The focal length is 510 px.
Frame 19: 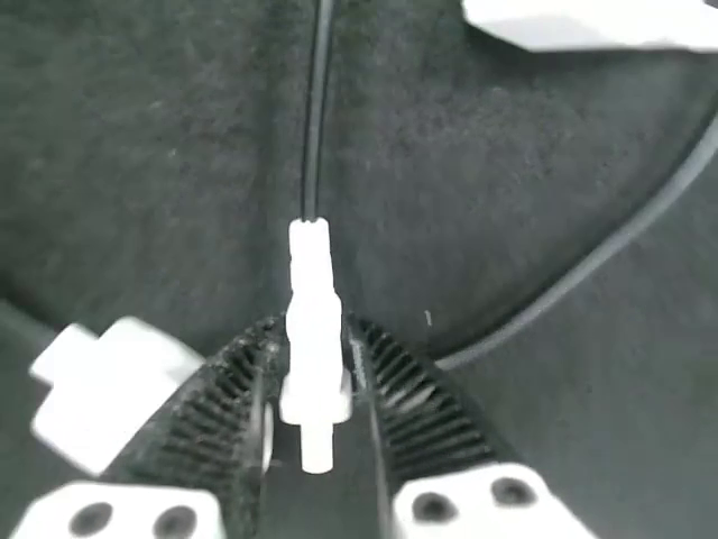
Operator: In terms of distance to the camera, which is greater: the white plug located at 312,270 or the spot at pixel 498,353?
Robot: The spot at pixel 498,353.
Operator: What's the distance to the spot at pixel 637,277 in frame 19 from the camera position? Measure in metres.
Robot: 0.150 m.
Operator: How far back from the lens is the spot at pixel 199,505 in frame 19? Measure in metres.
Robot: 0.074 m.
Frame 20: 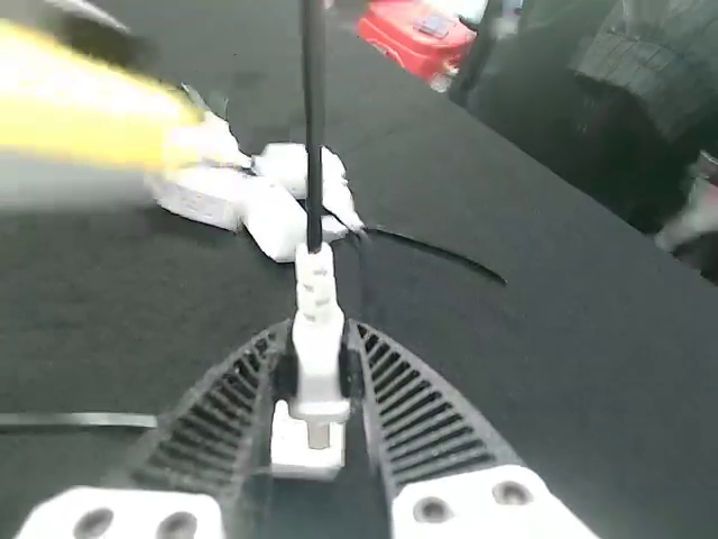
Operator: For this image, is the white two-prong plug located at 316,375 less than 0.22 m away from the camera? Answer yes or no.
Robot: Yes.
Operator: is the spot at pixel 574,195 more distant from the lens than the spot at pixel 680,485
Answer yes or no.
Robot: Yes.
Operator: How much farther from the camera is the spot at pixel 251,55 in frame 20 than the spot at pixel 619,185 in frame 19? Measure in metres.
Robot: 0.348 m.
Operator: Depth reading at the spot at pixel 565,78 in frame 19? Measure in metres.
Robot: 0.125 m.
